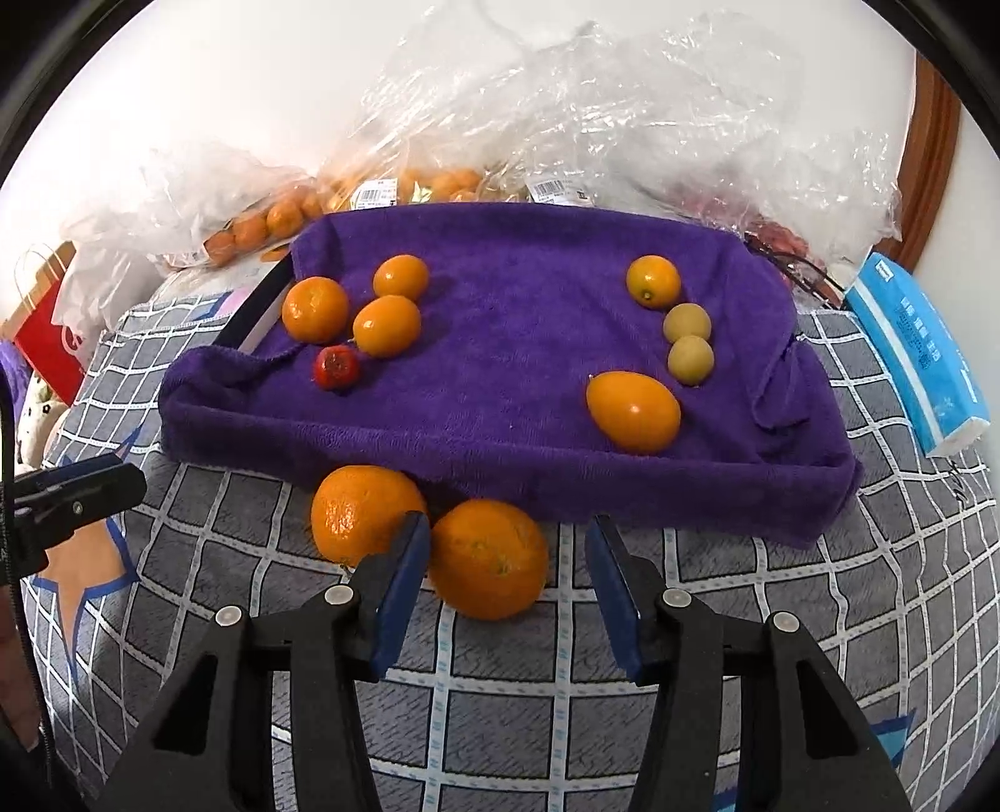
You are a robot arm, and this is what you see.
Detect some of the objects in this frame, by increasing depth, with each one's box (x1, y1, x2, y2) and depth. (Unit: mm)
- large orange fruit: [311, 465, 427, 567]; 112 mm
- large orange fruit: [429, 500, 548, 620]; 113 mm
- large orange fruit: [586, 371, 681, 455]; 146 mm
- red fruit: [312, 345, 361, 390]; 173 mm
- large orange fruit: [353, 294, 421, 359]; 182 mm
- large orange fruit: [281, 277, 349, 345]; 188 mm
- large orange fruit: [626, 255, 681, 309]; 201 mm
- large orange fruit: [372, 254, 429, 302]; 208 mm
- purple towel: [159, 204, 860, 546]; 222 mm
- large orange fruit: [204, 230, 237, 267]; 283 mm
- large orange fruit: [429, 172, 463, 202]; 286 mm
- large orange fruit: [452, 168, 482, 191]; 296 mm
- large orange fruit: [231, 212, 268, 254]; 297 mm
- large orange fruit: [266, 197, 304, 239]; 309 mm
- large orange fruit: [299, 191, 323, 220]; 323 mm

